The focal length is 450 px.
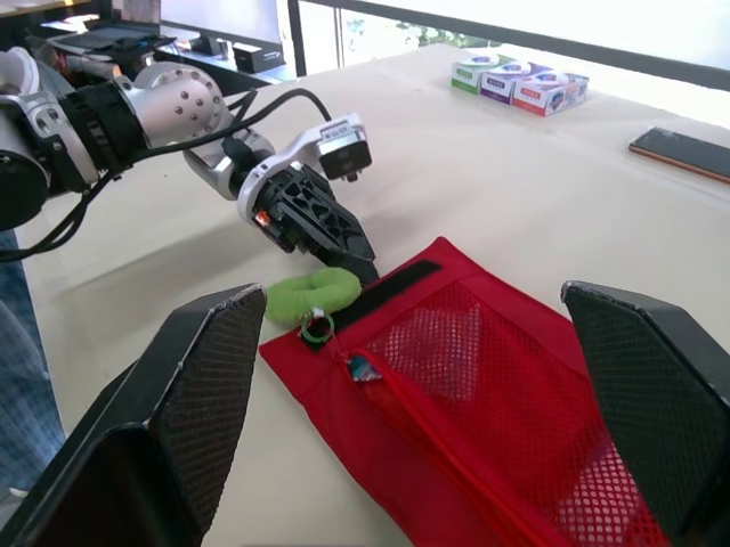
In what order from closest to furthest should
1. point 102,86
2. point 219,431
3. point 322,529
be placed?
point 219,431 < point 322,529 < point 102,86

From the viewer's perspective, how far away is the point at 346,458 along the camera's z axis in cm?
25.0

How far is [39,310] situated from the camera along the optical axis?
36.1 cm

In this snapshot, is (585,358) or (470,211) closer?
(585,358)

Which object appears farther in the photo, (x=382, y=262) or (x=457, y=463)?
(x=382, y=262)

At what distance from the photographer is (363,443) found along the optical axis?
9.98 inches

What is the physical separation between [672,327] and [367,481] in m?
0.203

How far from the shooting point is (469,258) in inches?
14.40

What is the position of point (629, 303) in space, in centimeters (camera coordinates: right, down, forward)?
(4.6, 0.5, 7.8)

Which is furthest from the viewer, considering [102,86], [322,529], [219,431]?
[102,86]

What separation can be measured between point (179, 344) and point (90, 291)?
369 mm

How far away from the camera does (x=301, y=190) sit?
0.337m

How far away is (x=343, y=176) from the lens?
36.7 cm

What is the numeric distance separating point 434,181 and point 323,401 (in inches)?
11.00

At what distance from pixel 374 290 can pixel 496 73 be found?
0.462 m

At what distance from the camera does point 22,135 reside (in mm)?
283

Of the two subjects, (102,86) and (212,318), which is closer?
(212,318)

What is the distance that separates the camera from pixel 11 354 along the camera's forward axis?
31.53 inches

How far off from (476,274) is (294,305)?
142 mm

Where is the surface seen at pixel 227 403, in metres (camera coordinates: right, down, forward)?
(-0.025, 0.023, 0.078)

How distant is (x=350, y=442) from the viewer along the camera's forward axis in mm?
255

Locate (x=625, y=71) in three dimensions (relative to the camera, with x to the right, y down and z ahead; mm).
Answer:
(445, -353, 758)

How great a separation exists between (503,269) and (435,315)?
0.276 feet
